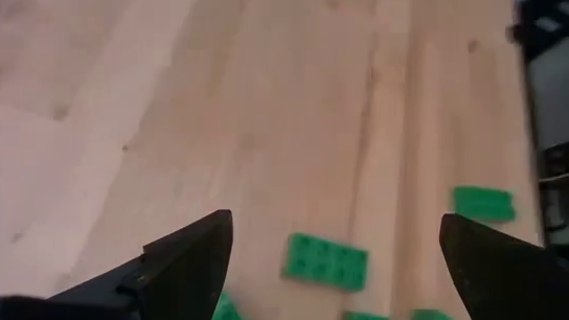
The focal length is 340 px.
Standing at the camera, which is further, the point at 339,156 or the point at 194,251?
the point at 339,156

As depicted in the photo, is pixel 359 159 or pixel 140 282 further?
pixel 359 159

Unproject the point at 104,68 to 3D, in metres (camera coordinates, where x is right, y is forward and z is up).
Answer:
(-0.144, 0.283, 0.073)

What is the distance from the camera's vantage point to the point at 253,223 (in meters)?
0.27

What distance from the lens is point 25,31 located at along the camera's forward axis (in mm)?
277

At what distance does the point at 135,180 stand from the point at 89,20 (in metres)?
0.15

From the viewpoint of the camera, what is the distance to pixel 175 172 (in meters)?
0.27

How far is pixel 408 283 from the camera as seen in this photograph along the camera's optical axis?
11.15 inches

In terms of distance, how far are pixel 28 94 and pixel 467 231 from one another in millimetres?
298

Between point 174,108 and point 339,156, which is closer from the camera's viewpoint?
point 174,108

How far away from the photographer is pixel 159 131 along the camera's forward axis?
0.905 ft

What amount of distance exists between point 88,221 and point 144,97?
0.10 meters

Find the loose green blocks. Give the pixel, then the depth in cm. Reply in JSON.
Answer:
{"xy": [326, 259], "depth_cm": 25.3}

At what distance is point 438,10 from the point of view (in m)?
0.45

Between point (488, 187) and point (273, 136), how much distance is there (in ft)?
0.80

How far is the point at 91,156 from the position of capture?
254 millimetres

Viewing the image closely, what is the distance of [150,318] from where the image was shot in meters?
0.06

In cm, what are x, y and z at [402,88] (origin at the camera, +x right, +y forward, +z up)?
(13.1, 37.3, 8.0)
